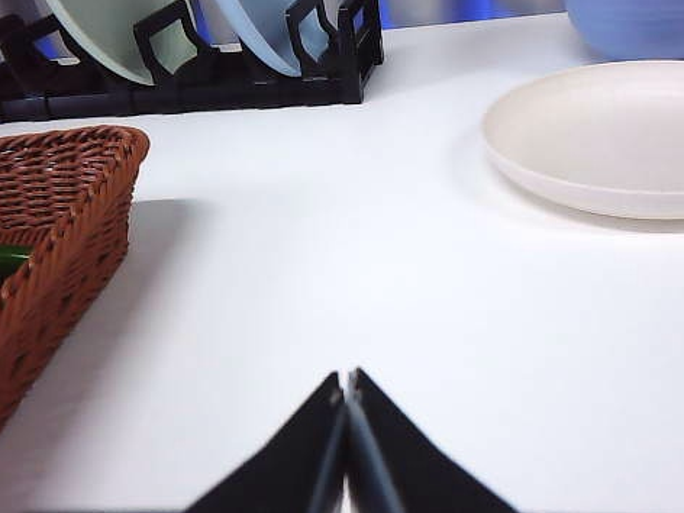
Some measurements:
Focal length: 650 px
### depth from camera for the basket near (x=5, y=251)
about 356 mm

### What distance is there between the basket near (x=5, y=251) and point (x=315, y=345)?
about 181 mm

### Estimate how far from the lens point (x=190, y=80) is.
about 619 mm

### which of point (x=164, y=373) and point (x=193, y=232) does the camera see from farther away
point (x=193, y=232)

